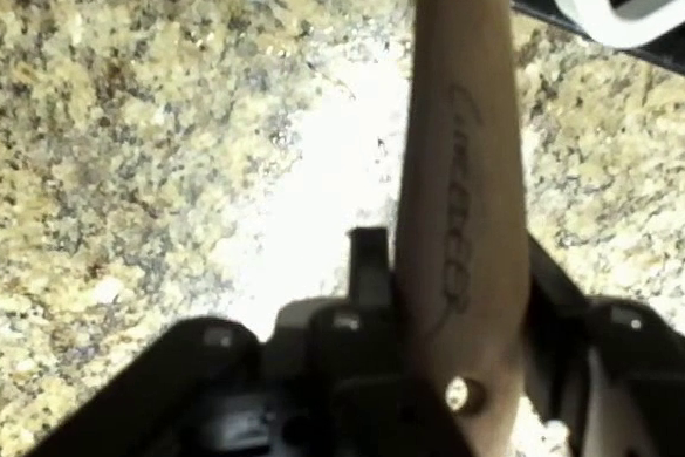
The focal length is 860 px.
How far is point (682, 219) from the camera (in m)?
0.477
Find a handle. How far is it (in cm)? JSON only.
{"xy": [465, 120], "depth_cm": 14.5}
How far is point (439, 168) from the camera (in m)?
0.144
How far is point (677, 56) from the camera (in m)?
0.349
